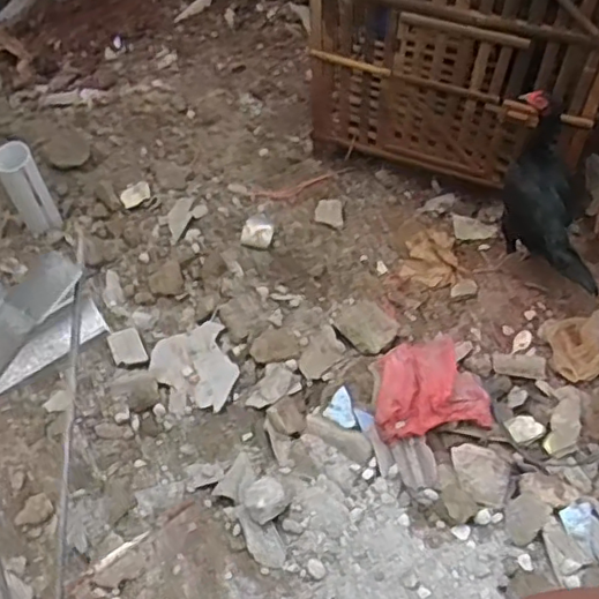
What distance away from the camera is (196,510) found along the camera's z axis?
4.798 feet

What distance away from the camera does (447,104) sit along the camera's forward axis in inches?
68.22

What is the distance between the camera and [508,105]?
168.9 cm

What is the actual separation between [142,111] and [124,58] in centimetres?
36.9

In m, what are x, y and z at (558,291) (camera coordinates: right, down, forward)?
(0.636, -0.020, 1.713)

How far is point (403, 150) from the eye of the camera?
6.159 ft

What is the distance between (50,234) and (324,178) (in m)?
0.775

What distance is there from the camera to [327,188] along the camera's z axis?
1995 millimetres

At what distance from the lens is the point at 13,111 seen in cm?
215.4

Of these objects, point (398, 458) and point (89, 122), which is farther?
point (89, 122)

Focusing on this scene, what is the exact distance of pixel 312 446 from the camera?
1527mm

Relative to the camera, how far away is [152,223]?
1931 mm

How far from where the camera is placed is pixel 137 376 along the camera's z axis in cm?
165.0

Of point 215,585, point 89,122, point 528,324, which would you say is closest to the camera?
point 215,585

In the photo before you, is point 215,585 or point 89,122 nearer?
point 215,585

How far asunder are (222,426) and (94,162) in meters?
0.921

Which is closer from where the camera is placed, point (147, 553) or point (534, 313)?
point (147, 553)

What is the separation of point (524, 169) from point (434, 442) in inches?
25.61

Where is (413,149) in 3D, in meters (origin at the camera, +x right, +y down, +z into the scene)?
(0.303, -0.398, 1.856)

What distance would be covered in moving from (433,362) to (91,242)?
35.99 inches

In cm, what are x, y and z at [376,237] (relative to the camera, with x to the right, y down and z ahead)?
(20.8, -16.7, 187.3)

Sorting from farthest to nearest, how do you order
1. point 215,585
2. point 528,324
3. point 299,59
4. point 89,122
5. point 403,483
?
point 299,59 > point 89,122 > point 528,324 > point 403,483 > point 215,585

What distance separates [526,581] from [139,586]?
0.770m
